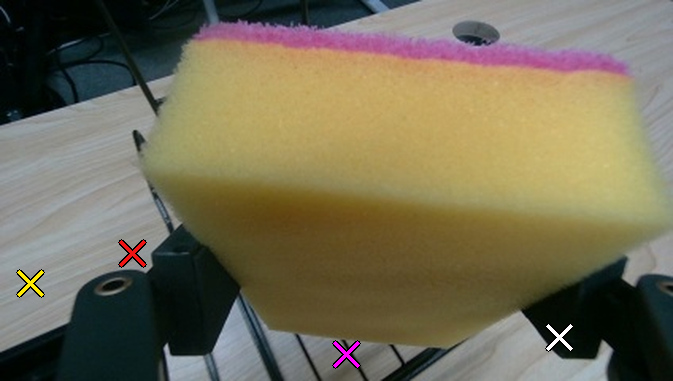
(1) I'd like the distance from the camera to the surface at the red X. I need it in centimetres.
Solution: 22.2
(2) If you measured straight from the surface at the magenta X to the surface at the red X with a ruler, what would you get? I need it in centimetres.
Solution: 15.1
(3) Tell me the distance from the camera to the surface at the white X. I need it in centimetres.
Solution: 7.4
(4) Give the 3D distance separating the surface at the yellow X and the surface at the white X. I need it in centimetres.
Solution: 27.4
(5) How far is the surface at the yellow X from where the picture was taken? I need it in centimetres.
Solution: 21.0
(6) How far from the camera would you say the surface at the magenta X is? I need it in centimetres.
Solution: 18.8
